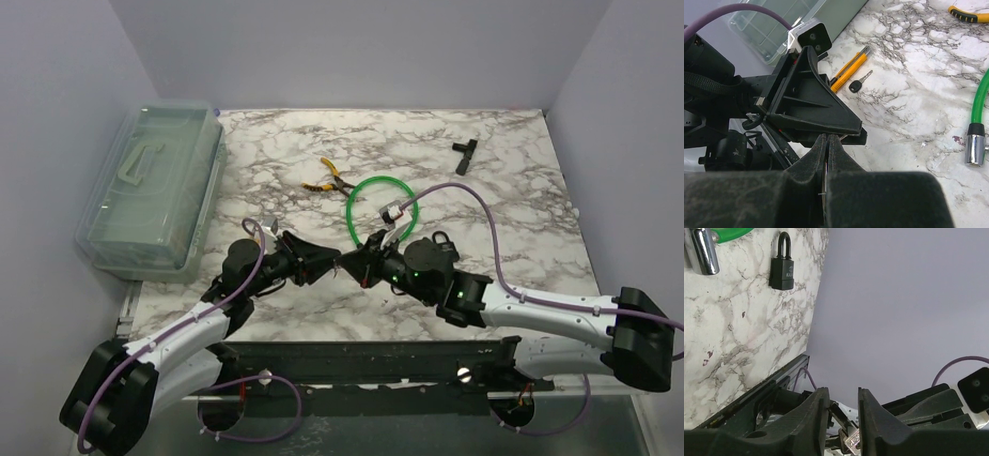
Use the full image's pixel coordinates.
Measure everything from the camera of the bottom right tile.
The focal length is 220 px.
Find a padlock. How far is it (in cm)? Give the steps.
Position in the image: (781, 267)
Opposite edges: (771, 260), (792, 260)
Size in pixels = 792 − 771 = 21 px
Physical size ≈ 3.6 cm
Depth = focal length × physical size / size in pixels = 220 × 3.6 / 21 = 37.7 cm
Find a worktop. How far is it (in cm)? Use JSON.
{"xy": [739, 340], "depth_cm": 31.9}
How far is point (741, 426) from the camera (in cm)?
40.1
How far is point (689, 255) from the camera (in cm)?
18.7
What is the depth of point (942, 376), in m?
0.80
